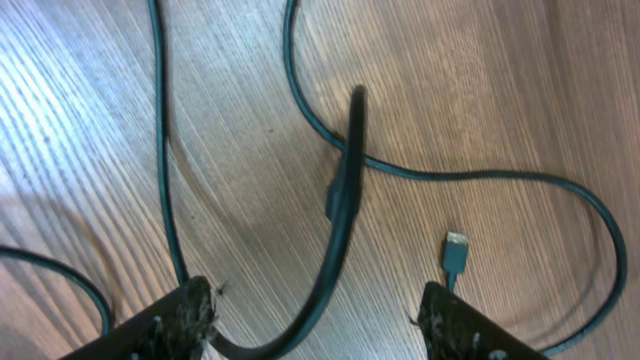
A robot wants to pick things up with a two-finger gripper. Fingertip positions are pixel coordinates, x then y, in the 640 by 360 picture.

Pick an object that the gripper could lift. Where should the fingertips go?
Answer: [[424, 255], [475, 262]]

